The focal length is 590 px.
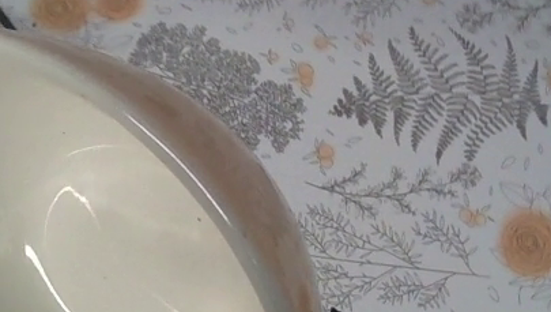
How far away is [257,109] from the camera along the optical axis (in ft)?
1.329

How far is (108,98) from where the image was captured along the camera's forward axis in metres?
0.074

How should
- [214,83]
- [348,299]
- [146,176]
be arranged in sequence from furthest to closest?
1. [214,83]
2. [348,299]
3. [146,176]

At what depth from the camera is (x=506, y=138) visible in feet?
1.343

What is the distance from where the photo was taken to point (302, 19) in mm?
421

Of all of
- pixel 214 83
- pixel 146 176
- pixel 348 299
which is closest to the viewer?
pixel 146 176

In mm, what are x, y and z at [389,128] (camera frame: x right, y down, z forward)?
(80, -19, 407)

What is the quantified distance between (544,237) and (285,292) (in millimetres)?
369

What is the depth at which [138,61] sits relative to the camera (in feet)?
1.338

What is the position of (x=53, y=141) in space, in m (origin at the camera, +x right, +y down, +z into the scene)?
(-0.051, -0.003, 0.134)

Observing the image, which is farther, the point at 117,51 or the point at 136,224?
the point at 117,51

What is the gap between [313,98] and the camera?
409 mm

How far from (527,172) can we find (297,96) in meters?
0.169

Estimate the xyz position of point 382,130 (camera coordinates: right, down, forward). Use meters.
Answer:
(0.075, -0.018, 0.406)

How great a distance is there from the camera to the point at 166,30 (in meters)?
0.414

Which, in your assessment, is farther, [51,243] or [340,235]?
[340,235]

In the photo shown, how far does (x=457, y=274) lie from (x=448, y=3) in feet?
0.645

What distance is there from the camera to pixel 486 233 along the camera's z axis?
0.394 meters

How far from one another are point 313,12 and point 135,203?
31.2 cm

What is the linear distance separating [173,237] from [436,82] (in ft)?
1.043

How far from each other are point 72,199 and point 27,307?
0.029 m

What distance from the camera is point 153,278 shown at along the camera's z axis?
0.466 feet

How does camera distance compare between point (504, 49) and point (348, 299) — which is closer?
point (348, 299)
